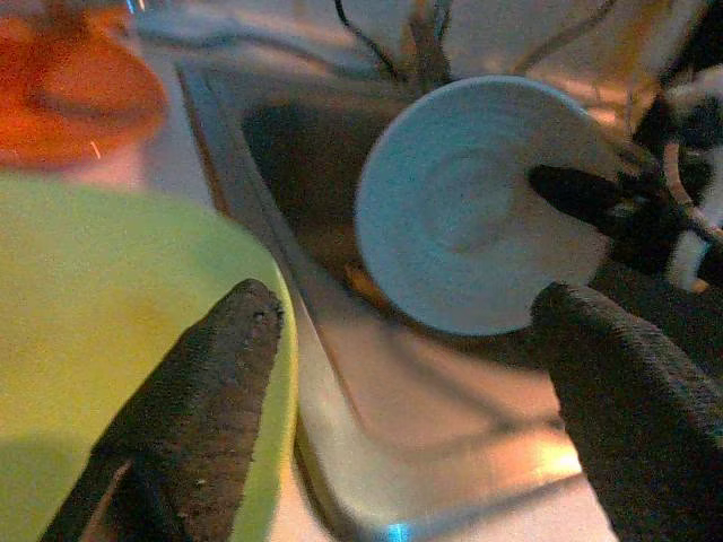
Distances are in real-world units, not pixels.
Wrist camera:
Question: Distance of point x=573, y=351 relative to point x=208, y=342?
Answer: 66 mm

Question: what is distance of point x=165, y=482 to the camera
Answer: It's roughly 55 mm from the lens.

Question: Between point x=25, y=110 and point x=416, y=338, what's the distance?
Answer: 248 mm

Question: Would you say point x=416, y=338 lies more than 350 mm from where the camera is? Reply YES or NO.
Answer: NO

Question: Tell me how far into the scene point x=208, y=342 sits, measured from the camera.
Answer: Maybe 73 mm.

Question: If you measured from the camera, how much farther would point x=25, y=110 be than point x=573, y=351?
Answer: 167 mm, approximately.

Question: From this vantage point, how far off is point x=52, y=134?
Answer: Roughly 248 mm from the viewpoint.

